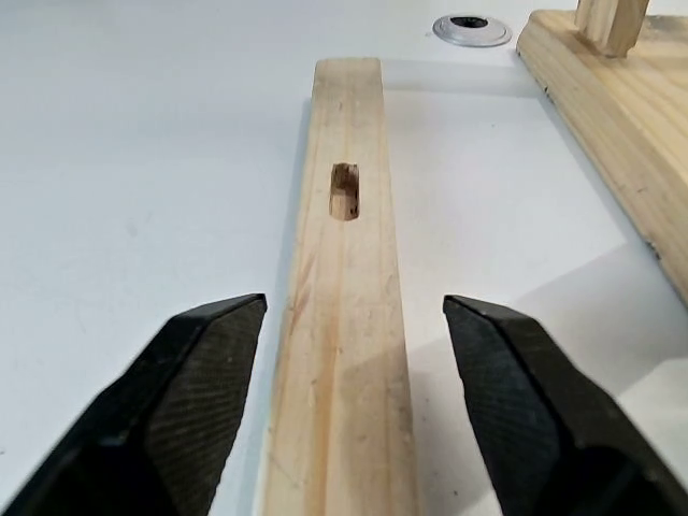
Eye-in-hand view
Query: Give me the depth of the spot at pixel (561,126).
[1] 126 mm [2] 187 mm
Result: [2]
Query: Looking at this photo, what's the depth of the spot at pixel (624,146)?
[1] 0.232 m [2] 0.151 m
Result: [2]
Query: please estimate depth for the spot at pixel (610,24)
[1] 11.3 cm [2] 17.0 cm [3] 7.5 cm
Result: [2]
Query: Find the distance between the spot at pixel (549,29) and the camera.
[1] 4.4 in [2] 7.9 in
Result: [2]
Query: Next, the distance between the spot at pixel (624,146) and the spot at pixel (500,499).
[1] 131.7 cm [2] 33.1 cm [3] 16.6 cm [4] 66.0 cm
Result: [3]
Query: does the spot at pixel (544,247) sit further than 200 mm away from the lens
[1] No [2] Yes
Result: [1]
